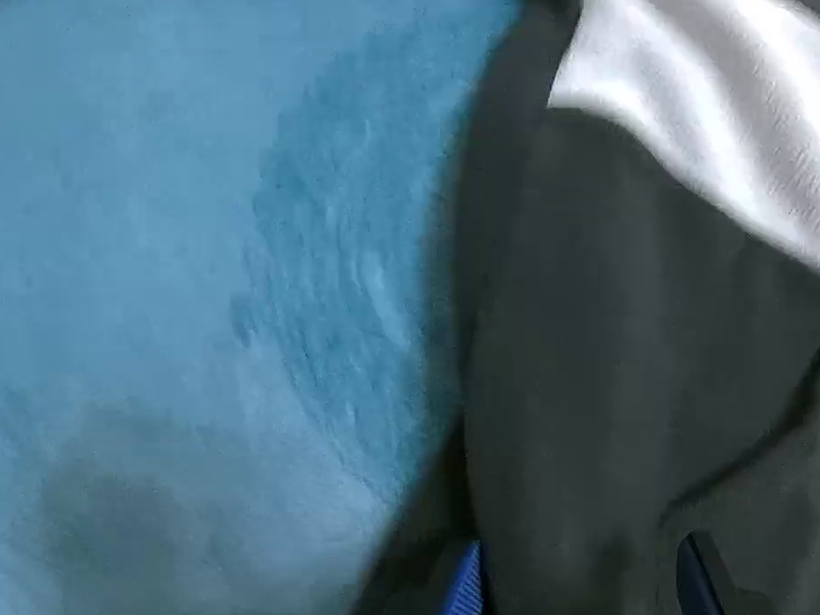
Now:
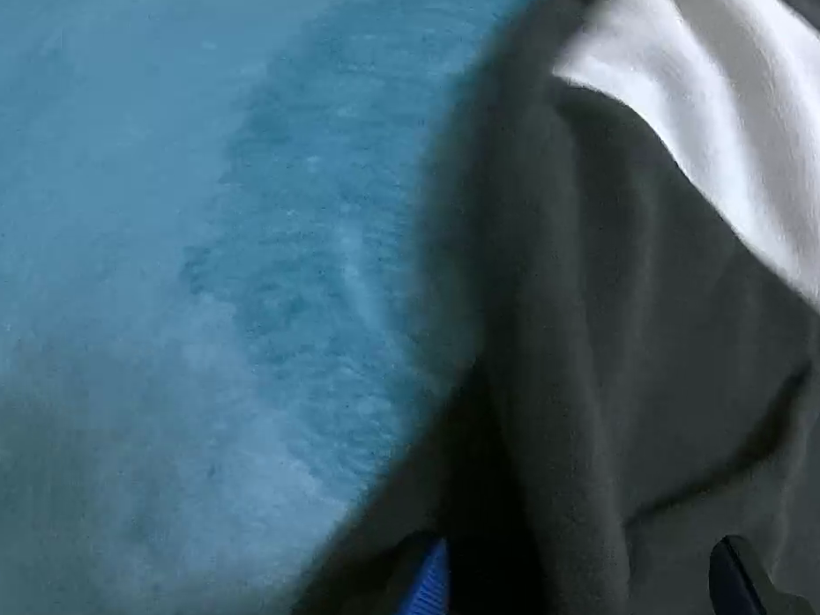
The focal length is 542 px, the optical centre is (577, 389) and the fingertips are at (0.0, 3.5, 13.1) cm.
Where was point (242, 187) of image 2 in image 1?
[271, 236]
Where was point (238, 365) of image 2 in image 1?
[287, 398]
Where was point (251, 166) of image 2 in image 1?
[276, 216]
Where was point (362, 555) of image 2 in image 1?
[407, 554]
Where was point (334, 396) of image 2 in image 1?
[379, 416]
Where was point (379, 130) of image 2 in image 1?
[389, 169]
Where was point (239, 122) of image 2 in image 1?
[260, 178]
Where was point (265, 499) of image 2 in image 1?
[323, 514]
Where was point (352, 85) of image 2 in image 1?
[358, 130]
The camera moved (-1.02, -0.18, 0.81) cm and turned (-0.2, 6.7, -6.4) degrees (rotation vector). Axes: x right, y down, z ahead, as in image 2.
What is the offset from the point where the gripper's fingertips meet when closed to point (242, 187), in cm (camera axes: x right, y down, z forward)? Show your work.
Match in image 1: (271, 236)
Lens distortion: too large to triangulate
Estimated depth ≈ 11.3 cm
Right of the camera ≈ -8.6 cm
Down from the camera ≈ -5.2 cm
Offset = (right, down, depth) − fingertips = (-8.6, -5.2, 11.3) − (0.0, 3.5, 13.1) = (-8.6, -8.7, -1.8) cm
Would closing now pinch that exact spot? no
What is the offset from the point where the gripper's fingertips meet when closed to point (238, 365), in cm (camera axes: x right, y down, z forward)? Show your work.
Match in image 1: (287, 398)
Lens distortion: too large to triangulate
Estimated depth ≈ 11.3 cm
Right of the camera ≈ -8.2 cm
Down from the camera ≈ -0.6 cm
Offset = (right, down, depth) − fingertips = (-8.2, -0.6, 11.3) − (0.0, 3.5, 13.1) = (-8.2, -4.1, -1.8) cm
Would closing now pinch that exact spot? no
